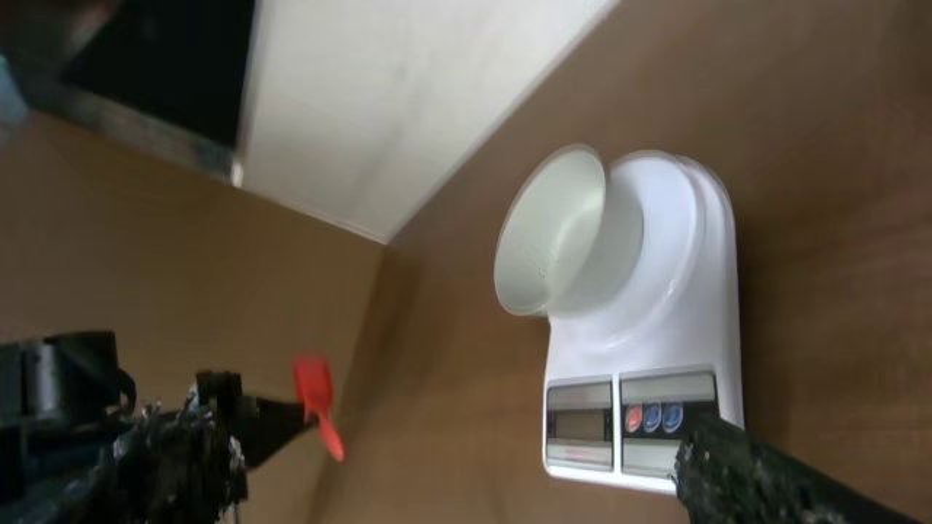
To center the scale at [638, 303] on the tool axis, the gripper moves 10.6 cm right and 7.2 cm down.
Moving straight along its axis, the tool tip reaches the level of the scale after 18.1 cm.
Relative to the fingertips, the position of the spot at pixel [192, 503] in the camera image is lower.
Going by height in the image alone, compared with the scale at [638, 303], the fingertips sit lower.
